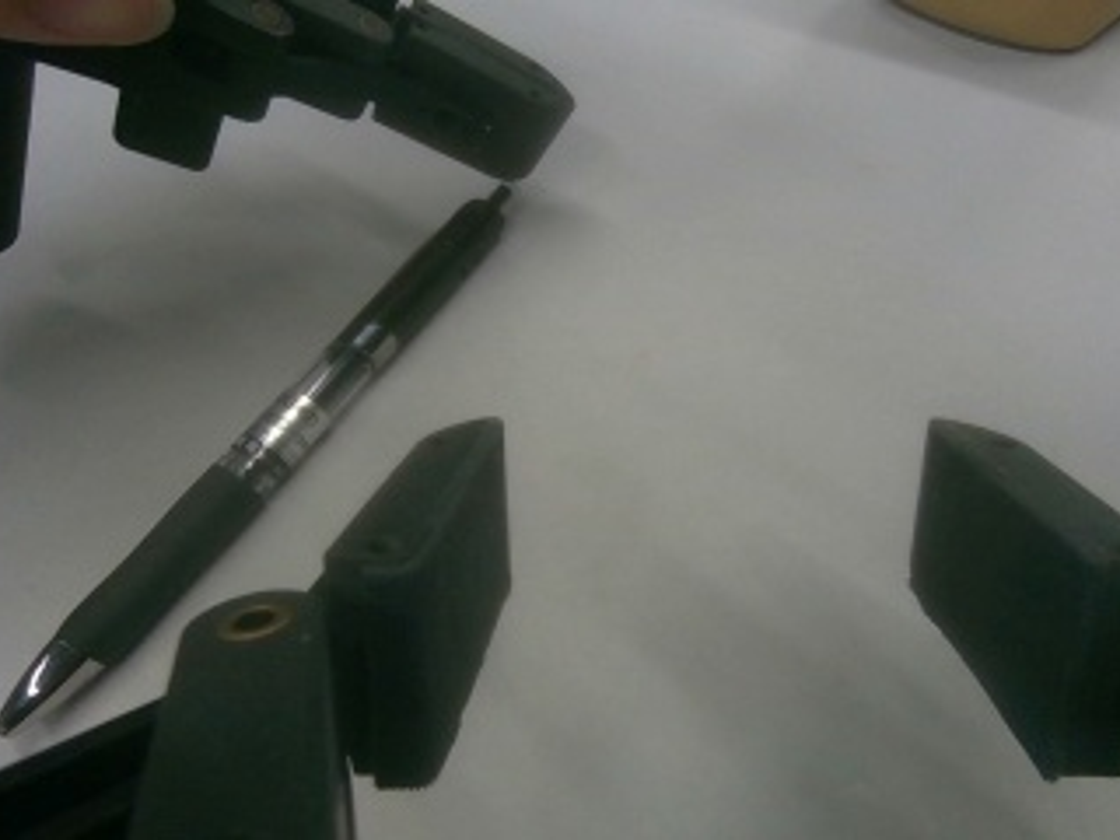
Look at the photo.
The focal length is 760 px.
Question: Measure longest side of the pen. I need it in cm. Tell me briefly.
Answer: Maybe 14.6 cm.

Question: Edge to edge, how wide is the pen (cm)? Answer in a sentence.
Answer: That'd be about 1.1 cm.

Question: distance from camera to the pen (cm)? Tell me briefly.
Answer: Roughly 13.4 cm.

